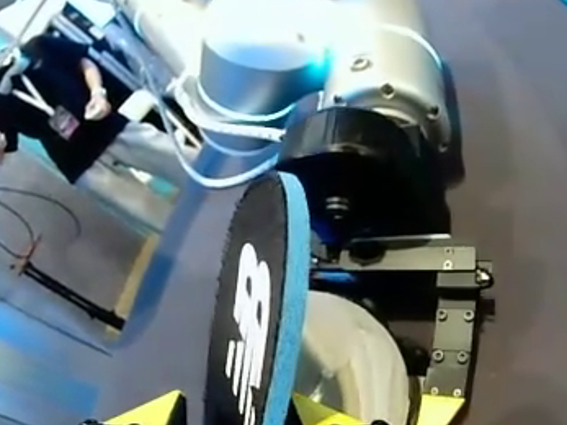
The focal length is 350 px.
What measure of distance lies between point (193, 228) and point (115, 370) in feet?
0.688

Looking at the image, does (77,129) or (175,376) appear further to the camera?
(77,129)

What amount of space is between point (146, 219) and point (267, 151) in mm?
1104

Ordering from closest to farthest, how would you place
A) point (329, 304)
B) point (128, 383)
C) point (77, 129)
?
point (329, 304)
point (128, 383)
point (77, 129)

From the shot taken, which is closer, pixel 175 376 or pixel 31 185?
pixel 175 376

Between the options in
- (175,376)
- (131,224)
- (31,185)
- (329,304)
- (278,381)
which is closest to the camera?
(278,381)

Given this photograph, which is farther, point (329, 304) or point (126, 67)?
point (126, 67)

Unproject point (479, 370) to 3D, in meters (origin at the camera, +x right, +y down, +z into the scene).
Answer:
(0.114, 0.081, 0.156)

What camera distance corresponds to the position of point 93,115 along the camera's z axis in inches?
45.74

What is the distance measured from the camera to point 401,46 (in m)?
0.222

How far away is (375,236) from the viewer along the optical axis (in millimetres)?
179

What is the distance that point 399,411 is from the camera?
0.122 metres

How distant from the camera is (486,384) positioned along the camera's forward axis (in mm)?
148

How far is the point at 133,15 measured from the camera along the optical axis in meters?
0.387

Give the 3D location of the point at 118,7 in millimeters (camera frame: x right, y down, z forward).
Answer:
(-229, -322, 409)

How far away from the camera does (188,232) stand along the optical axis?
43.7 cm

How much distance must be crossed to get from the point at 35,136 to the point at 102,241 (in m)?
1.206

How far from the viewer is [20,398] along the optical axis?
0.448 meters

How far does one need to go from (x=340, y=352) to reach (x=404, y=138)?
99 millimetres

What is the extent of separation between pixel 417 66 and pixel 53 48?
1.591 metres

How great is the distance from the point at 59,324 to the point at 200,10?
0.674m

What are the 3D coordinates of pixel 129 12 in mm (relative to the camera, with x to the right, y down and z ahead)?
(-200, -294, 393)

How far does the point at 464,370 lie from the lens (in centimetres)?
12.9
